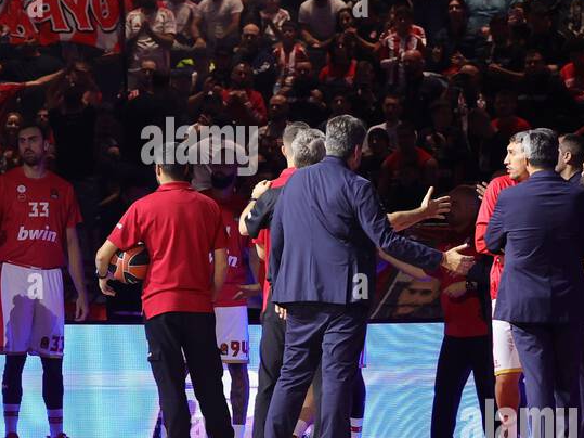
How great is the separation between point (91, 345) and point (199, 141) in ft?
9.60

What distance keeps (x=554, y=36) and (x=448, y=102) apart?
1.36 metres

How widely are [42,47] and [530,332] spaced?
9.35 meters

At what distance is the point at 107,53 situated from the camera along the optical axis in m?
16.9

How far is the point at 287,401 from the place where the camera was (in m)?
9.05

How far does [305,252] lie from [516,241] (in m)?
1.06

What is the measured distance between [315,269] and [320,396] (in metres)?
1.06

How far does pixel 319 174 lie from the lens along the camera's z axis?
9.10 meters

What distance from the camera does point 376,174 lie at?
1487cm

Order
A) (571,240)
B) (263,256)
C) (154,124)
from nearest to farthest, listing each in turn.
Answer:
(571,240) < (263,256) < (154,124)

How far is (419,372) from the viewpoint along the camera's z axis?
11926 millimetres

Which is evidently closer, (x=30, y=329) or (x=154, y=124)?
(x=30, y=329)

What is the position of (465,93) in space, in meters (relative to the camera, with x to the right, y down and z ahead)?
(1.50, -1.09, 15.48)

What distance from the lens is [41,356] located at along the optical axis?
1116 cm

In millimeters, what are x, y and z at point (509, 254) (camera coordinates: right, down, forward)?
(1087, 176, 8939)

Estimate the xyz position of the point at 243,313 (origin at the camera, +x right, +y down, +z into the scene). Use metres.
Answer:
(-0.32, 0.63, 11.73)

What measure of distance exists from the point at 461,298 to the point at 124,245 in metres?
2.31

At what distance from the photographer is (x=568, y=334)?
29.0 feet

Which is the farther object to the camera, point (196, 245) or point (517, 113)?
point (517, 113)

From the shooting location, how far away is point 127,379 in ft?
38.8

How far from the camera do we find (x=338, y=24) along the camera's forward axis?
16524 mm

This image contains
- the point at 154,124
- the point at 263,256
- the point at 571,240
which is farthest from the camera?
the point at 154,124

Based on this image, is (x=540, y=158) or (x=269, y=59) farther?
(x=269, y=59)
